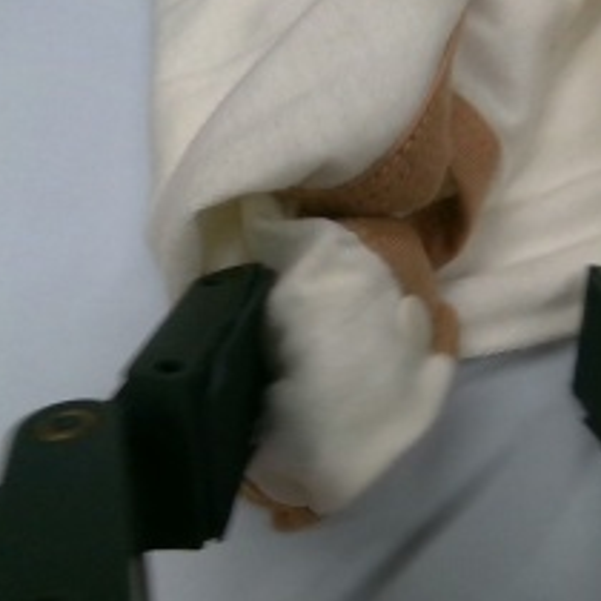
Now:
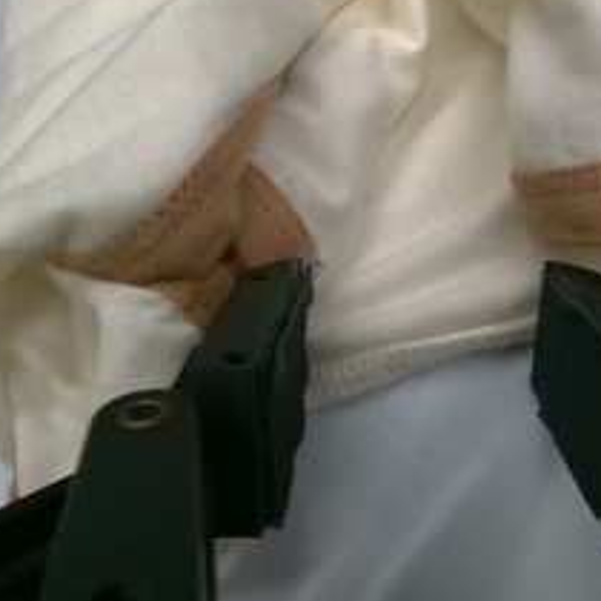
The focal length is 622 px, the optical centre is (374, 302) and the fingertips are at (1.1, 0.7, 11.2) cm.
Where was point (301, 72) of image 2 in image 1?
out of view
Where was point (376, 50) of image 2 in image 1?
out of view
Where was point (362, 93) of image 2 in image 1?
[537, 6]
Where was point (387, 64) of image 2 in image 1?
out of view
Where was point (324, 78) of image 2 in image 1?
out of view
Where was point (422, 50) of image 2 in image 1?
out of view
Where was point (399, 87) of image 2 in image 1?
[569, 0]
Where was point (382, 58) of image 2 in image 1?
out of view
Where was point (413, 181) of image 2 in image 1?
[573, 103]
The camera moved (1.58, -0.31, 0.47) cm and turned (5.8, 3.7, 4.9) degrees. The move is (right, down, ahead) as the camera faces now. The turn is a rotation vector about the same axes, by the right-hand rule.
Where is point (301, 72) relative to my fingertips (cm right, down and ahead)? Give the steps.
Match in image 1: out of view, so can't triangulate
Estimated depth ~ 11.1 cm
Right of the camera = (x - centre x) * depth / focal length = (301 - 374) * 11.1 / 622 = -1.3 cm
Down from the camera = (y - centre y) * depth / focal length = (72 - 302) * 11.1 / 622 = -4.1 cm
Offset = (right, down, depth) - fingertips = (-1.3, -4.1, 11.1) - (1.1, 0.7, 11.2) = (-2.4, -4.8, -0.1) cm
Between the fingers? no
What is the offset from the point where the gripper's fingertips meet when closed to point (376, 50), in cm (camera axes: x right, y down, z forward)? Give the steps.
Match in image 1: out of view, so can't triangulate
Estimated depth ~ 11.5 cm
Right of the camera = (x - centre x) * depth / focal length = (376 - 374) * 11.5 / 622 = 0.0 cm
Down from the camera = (y - centre y) * depth / focal length = (50 - 302) * 11.5 / 622 = -4.7 cm
Offset = (right, down, depth) - fingertips = (0.0, -4.7, 11.5) - (1.1, 0.7, 11.2) = (-1.1, -5.4, 0.3) cm
Between the fingers? no
